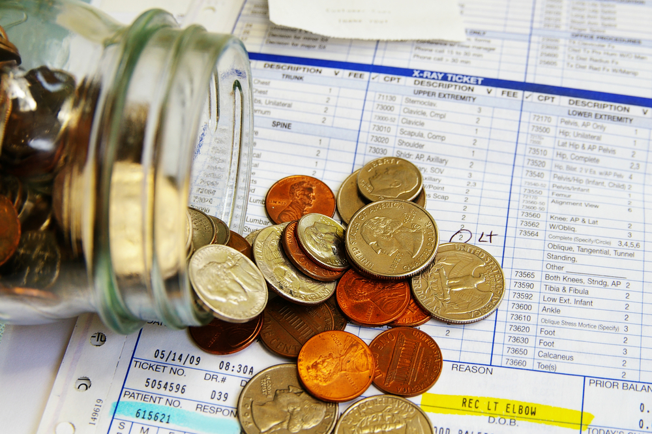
(1) At what distance from the camera does the tarnished coin at x=460, y=284 appear, in inches?
Solution: 8 in
(2) For a two-finger grasp, how wide is the tarnished coin at x=460, y=284, in inches?
Solution: 1 in
